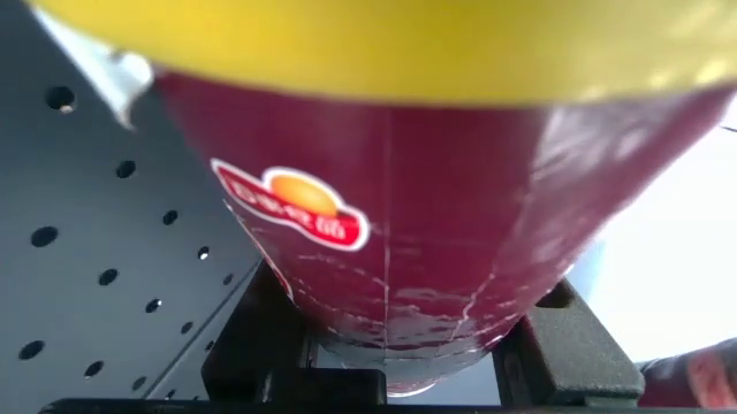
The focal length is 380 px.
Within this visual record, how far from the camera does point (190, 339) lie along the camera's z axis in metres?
0.173

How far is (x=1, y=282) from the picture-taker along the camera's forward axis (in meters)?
0.098
